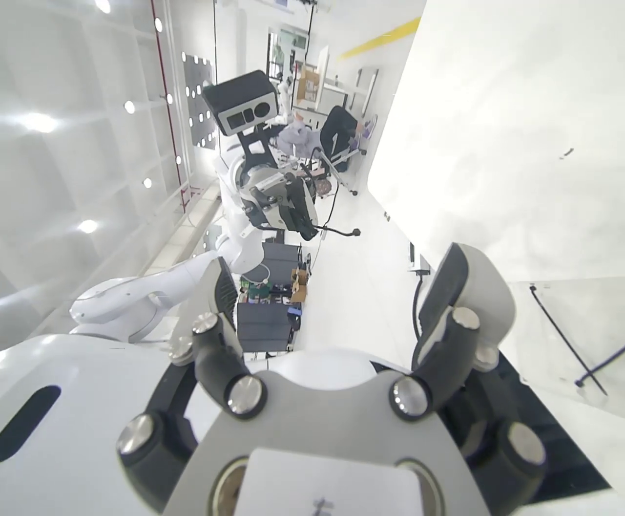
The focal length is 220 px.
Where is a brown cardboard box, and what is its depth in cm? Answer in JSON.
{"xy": [298, 289], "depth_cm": 467.9}
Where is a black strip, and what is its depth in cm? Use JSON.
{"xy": [532, 287], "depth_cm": 23.5}
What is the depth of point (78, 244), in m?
3.791
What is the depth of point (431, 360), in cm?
6.5
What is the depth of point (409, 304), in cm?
149.3
